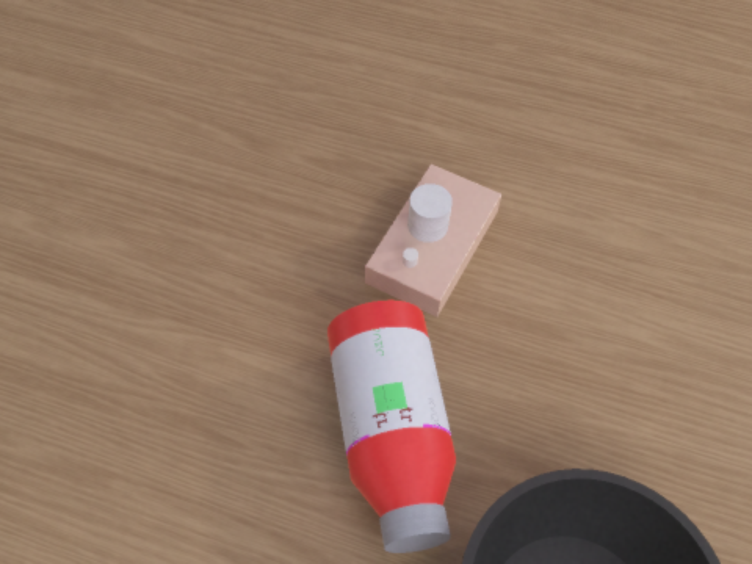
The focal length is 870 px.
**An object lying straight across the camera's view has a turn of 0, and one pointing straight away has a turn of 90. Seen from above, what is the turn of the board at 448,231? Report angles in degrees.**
62

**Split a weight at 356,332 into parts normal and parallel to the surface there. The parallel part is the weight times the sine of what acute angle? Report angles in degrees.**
30

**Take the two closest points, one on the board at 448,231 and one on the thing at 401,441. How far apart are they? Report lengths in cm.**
1.8

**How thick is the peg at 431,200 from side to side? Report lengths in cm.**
2.3

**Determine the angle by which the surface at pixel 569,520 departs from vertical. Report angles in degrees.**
27

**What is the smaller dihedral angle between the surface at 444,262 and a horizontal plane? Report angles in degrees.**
0

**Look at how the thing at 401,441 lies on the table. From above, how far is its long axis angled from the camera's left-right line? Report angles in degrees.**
80

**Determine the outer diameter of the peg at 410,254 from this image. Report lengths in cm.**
0.8

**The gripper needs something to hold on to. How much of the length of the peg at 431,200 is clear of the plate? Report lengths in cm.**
2.3

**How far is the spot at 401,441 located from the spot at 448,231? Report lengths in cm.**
14.1

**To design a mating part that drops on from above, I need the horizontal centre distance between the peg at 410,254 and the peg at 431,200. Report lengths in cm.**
2.6

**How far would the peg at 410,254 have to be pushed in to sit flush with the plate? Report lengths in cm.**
0.7

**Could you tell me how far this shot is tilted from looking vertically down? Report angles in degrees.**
31

